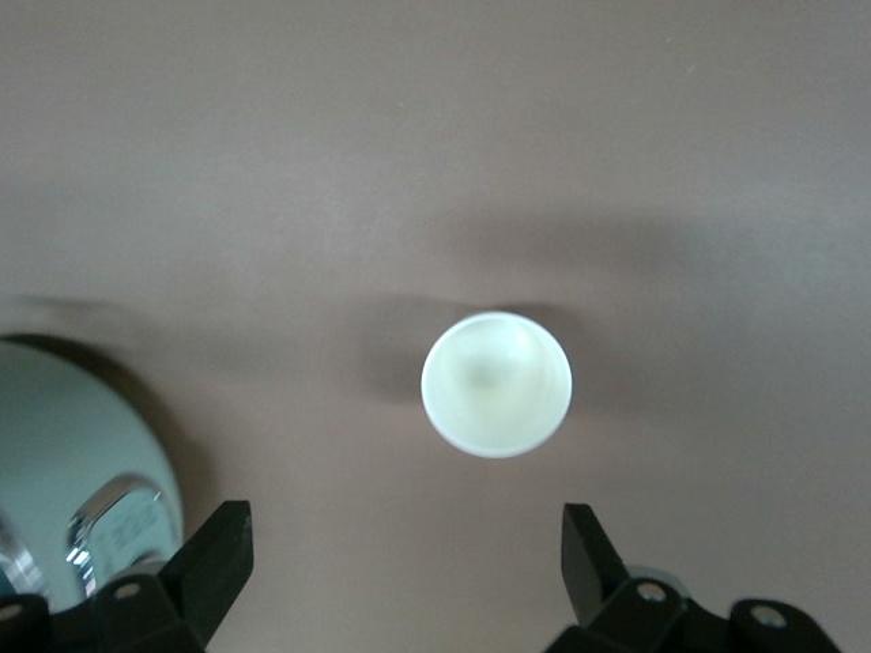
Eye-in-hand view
the white cup horizontal side vs hand - right
end effector to the white cup axial - 19.2 centimeters
